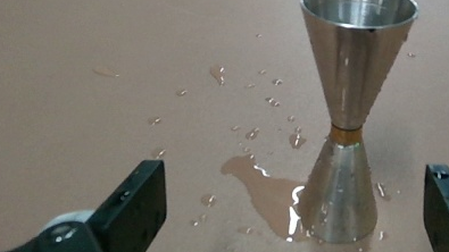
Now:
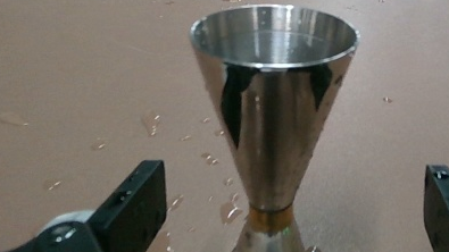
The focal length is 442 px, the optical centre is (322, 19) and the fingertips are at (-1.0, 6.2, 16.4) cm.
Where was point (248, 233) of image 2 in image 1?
[330, 146]
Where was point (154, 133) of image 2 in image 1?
[223, 82]
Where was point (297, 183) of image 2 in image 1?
[368, 110]
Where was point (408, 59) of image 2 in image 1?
[426, 20]
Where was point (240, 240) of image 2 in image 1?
[323, 152]
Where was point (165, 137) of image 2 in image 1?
[233, 85]
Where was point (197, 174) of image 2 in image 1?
[266, 113]
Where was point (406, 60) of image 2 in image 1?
[424, 21]
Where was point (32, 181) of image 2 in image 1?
[137, 119]
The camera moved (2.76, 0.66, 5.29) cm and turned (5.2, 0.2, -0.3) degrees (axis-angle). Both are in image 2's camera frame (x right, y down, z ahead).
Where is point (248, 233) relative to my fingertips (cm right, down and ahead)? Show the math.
Same point in image 1: (330, 146)
Lens distortion: small
Without the rotation = (330, 146) rotated by (-5.2, -0.2, 0.3) degrees = (328, 191)
Shift in x = 328 - 248 = 80 px
Pixels from centre = 328 - 322 = 6 px
Depth = (focal length · move right - pixels from centre · move ahead) / shift = (442 · 2.76 - 6 · 5.29) / 80 = (1219.92 - 31.74) / 80 = 1188.18 / 80 = 14.9 cm
Right of the camera = (x - centre x) · depth / focal length = (248 - 322) · 14.9 / 442 = -2.5 cm
Down from the camera = (y - centre y) · depth / focal length = (233 - 19) · 14.9 / 442 = 7.2 cm
Offset = (right, down, depth) - fingertips = (-2.5, 7.2, 14.9) - (-1.0, 6.2, 16.4) = (-1.5, 1.0, -1.5) cm
Is that point where the fingertips would close? yes
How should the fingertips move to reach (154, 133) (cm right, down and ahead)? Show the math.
Same point in image 1: (223, 82)
Lens distortion: small
Without the rotation = (223, 82) rotated by (-5.2, -0.2, 0.3) degrees = (219, 123)
Shift in x = 219 - 154 = 65 px
Pixels from centre = 219 - 322 = -103 px
Depth = (focal length · move right - pixels from centre · move ahead) / shift = (442 · 2.76 - (-103) · 5.29) / 65 = (1219.92 - (-544.87)) / 65 = 1764.79 / 65 = 27.2 cm
Right of the camera = (x - centre x) · depth / focal length = (154 - 322) · 27.2 / 442 = -10.3 cm
Down from the camera = (y - centre y) · depth / focal length = (133 - 19) · 27.2 / 442 = 7.0 cm
Offset = (right, down, depth) - fingertips = (-10.3, 7.0, 27.2) - (-1.0, 6.2, 16.4) = (-9.3, 0.8, 10.8) cm
Is that point where the fingertips would close? no
